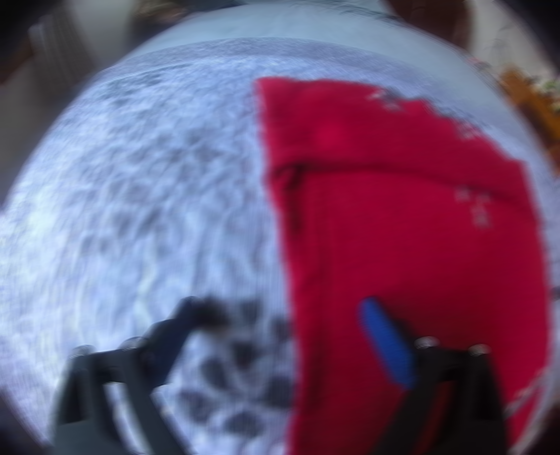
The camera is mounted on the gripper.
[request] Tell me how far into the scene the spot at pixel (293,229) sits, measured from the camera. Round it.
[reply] 14 cm
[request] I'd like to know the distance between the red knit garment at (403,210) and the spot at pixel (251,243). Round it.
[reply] 12 cm
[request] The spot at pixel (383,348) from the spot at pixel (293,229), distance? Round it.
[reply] 9 cm
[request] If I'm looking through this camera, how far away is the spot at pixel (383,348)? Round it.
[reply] 8 cm
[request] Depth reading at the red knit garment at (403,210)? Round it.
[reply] 15 cm
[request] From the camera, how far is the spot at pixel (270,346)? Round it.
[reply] 11 cm
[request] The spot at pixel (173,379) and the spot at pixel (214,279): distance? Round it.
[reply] 7 cm
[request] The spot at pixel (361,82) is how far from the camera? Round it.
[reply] 26 cm
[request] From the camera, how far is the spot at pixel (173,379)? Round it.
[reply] 9 cm
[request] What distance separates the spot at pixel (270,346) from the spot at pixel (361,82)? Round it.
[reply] 37 cm
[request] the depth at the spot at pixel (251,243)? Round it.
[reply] 14 cm
